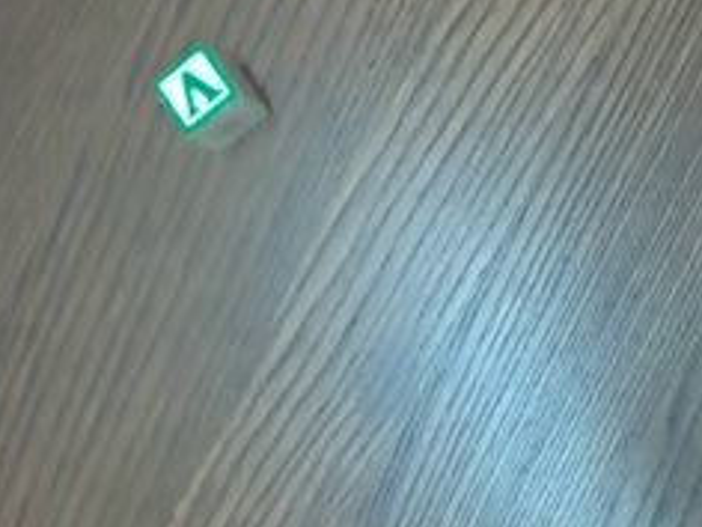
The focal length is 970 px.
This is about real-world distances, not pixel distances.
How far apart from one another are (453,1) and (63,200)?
198mm

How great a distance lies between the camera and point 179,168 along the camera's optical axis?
450mm

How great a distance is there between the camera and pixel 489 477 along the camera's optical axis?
39.2 centimetres

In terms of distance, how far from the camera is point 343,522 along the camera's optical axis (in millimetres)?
410

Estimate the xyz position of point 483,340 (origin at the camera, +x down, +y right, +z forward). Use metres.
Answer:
(0.032, 0.056, 0.398)

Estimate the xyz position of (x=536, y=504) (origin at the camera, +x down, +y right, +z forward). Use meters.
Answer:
(0.099, 0.077, 0.385)

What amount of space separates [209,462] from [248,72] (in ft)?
0.564

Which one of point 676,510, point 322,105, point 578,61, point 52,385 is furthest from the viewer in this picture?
point 52,385

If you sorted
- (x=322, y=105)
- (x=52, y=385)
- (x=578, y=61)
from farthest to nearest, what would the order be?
1. (x=52, y=385)
2. (x=322, y=105)
3. (x=578, y=61)

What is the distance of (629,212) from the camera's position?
0.384m

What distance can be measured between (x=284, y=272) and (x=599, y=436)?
0.500 ft

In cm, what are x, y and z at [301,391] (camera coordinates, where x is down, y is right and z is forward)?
(5.5, -1.9, 42.2)

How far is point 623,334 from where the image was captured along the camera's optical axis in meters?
0.380

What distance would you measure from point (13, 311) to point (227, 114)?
5.57 inches

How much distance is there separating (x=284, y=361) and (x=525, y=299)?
108 millimetres

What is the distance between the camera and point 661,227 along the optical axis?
0.379 meters

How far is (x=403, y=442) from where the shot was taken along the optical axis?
40.5cm

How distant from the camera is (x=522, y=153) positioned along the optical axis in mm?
400

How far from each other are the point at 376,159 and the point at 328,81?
41mm

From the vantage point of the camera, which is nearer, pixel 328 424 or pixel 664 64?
pixel 664 64

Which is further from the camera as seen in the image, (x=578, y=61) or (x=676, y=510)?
(x=578, y=61)

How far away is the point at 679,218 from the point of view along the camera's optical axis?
14.84 inches

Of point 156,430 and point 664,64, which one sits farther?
point 156,430
